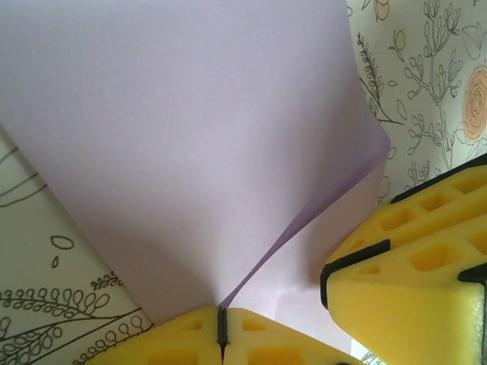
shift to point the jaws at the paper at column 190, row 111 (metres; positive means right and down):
(-0.01, -0.05)
